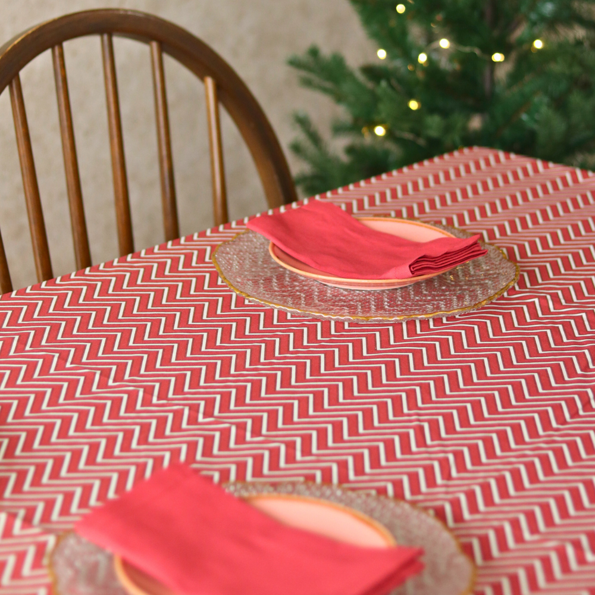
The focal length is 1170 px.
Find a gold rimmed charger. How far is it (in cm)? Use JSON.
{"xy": [362, 306], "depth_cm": 120.7}
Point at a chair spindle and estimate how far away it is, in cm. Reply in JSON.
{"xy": [71, 161], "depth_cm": 150.4}
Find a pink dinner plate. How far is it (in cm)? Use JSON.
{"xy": [379, 226], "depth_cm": 135.8}
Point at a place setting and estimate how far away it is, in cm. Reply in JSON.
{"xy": [360, 266], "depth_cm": 125.4}
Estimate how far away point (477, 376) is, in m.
1.105
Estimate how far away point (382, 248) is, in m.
1.294
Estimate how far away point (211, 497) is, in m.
0.928
